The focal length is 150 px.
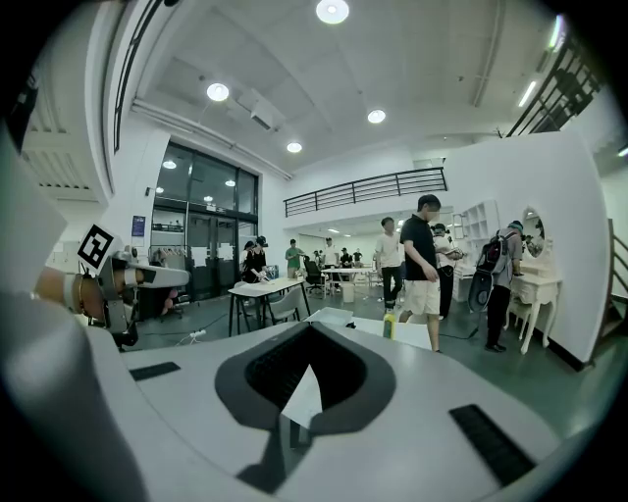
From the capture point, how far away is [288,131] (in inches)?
195.22

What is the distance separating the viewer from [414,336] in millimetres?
628

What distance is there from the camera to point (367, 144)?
5041 millimetres

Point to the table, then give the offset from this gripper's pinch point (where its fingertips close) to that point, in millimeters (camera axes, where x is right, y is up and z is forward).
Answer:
(406, 333), offset (533, -419, 565)

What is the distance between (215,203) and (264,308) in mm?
4404

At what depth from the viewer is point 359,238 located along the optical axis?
8.785 meters

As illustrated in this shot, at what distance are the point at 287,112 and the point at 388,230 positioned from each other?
5.243 meters

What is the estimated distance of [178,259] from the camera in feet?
10.555

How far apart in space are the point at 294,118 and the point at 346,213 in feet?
13.295

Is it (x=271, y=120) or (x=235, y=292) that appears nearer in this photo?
(x=235, y=292)

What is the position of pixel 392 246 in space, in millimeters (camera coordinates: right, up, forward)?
(1464, 38, 2471)

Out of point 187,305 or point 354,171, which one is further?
point 354,171

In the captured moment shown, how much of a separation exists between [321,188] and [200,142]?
4739 millimetres

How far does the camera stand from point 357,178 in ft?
17.044

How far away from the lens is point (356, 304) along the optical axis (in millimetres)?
3261

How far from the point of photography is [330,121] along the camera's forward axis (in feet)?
14.762

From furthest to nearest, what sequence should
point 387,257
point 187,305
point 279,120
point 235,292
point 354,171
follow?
point 354,171, point 279,120, point 187,305, point 387,257, point 235,292

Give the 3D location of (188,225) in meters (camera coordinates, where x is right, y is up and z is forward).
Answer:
(-3.587, 0.694, 3.590)
